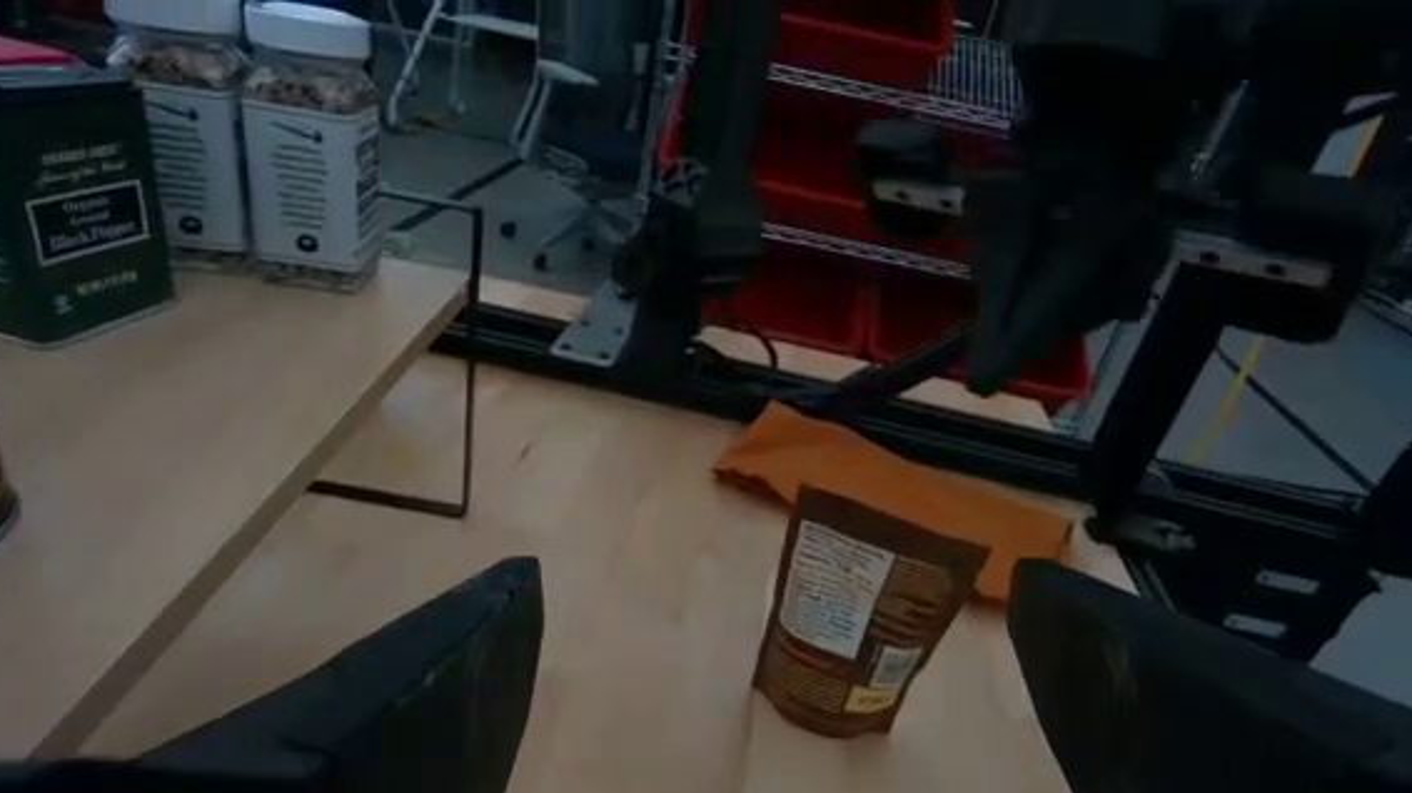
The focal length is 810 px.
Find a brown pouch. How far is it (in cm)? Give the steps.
Pixel: (876, 574)
Edges: (775, 594), (932, 652)
Apparent span = sqrt((932 - 775)^2 + (652 - 594)^2) = 167 px
Physical span ≈ 7.3 cm
Depth = focal length * physical span / apparent span = 810 * 7.3 / 167 = 35.4 cm
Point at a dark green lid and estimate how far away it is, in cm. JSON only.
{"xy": [6, 86], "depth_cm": 24.1}
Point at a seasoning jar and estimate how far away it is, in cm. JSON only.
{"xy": [310, 100], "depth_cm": 31.2}
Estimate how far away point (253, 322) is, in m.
0.314
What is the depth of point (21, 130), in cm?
24.5
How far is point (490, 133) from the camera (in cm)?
400.3
